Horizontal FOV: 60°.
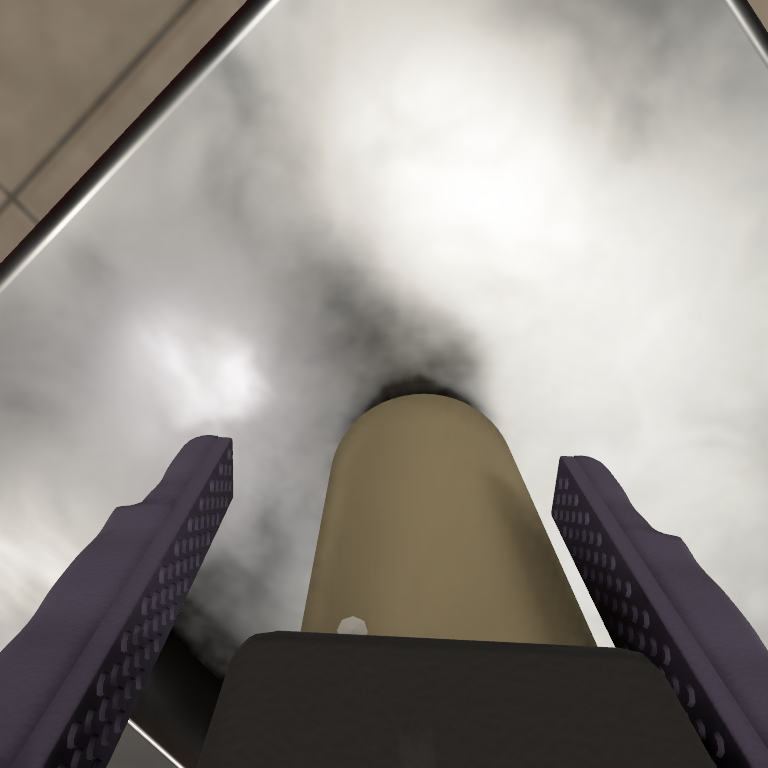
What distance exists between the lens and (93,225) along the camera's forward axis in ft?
0.773

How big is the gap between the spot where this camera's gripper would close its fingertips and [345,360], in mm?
91

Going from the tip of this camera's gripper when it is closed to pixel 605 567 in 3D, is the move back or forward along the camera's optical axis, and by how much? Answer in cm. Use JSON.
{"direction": "back", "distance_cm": 3.8}

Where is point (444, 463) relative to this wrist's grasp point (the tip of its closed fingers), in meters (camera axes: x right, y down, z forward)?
(0.014, -0.001, 0.017)

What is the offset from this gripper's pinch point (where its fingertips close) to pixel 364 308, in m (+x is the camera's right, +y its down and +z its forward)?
(-0.010, -0.051, 0.077)

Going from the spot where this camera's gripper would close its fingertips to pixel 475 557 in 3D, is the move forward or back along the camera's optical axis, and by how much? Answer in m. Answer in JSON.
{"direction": "back", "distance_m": 0.028}

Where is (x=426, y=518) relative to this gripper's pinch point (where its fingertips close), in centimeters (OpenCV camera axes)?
(0.7, 0.8, -1.2)

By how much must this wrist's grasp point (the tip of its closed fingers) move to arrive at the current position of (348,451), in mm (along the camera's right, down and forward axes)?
(-15, -1, 54)

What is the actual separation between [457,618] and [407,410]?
112 mm

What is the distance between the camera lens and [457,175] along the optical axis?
230mm

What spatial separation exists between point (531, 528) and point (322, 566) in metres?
0.053

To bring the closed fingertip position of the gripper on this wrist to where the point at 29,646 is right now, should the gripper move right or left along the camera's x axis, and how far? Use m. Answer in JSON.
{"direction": "left", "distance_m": 0.051}

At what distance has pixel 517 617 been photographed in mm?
122

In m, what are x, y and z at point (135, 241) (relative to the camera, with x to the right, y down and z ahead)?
(-0.089, -0.051, 0.237)

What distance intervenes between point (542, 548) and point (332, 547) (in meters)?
0.052

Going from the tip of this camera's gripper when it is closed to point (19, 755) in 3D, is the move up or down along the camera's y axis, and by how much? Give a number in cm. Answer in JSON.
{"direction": "down", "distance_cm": 1.8}

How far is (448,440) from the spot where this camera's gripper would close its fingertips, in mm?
38

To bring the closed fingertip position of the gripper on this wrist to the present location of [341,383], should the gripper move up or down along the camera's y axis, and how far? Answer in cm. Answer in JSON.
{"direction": "up", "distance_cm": 2.4}

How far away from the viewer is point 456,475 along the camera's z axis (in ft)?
0.580

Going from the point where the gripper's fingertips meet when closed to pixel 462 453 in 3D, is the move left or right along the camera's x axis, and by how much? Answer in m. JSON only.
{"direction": "right", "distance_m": 0.020}
